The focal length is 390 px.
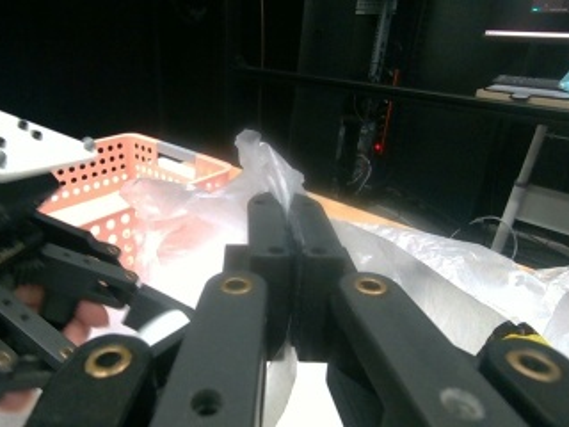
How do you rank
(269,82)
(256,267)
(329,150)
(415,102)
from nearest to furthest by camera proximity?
1. (256,267)
2. (415,102)
3. (269,82)
4. (329,150)

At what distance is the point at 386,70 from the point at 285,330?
7.030ft

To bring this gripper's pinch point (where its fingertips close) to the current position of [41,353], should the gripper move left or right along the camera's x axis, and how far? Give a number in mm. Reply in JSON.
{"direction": "left", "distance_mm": 89}

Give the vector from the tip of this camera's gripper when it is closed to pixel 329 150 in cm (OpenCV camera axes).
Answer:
(19.8, -28.7, 162.9)

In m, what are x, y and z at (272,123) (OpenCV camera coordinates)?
(-0.050, -0.364, 1.569)

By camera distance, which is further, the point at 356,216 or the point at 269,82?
the point at 269,82

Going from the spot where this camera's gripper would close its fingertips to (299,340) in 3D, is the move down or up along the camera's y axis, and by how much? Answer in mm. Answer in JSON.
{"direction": "down", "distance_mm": 21}

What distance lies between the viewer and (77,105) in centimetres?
114.9

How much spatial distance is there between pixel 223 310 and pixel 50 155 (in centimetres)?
12.3

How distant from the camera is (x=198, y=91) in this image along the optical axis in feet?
4.980

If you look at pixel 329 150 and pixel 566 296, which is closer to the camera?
pixel 566 296

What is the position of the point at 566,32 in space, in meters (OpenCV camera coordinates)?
(0.862, -0.556, 1.267)

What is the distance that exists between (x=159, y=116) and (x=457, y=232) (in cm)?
133.0

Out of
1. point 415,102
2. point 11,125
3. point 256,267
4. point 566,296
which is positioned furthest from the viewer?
point 415,102

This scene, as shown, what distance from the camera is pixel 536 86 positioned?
46.02 inches

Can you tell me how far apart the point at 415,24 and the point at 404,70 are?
20.9cm

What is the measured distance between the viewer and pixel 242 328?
61 millimetres

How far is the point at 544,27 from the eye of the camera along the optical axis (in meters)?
1.290

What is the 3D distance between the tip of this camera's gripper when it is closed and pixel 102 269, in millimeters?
121

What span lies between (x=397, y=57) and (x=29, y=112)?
5.462 feet

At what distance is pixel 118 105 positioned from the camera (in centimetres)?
126.7

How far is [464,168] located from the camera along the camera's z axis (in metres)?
1.728

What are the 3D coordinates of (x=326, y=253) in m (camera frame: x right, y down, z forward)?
(0.008, 0.008, 0.081)

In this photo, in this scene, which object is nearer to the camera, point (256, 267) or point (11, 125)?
point (256, 267)

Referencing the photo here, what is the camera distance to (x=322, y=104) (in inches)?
62.99

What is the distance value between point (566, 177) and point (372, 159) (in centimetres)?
81.8

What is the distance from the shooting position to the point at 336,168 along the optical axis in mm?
1966
